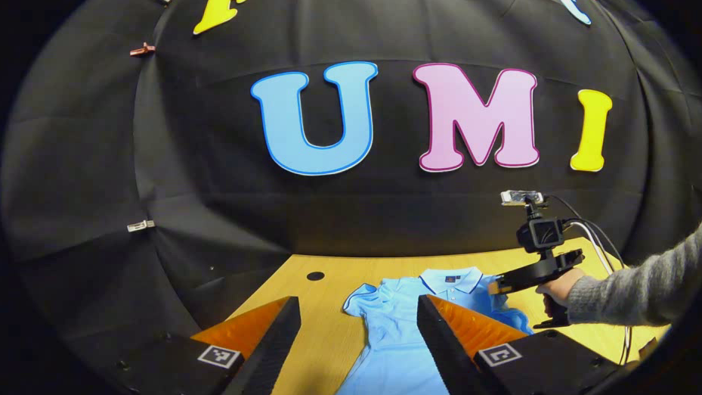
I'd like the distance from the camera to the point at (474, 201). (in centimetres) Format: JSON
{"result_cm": 60.8}
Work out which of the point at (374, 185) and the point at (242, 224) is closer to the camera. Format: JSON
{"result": "point at (374, 185)"}
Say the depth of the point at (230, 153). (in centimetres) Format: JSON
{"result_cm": 64.7}
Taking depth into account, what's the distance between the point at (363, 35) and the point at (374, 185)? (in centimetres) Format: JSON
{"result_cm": 46.7}
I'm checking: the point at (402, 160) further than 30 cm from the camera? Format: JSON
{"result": true}
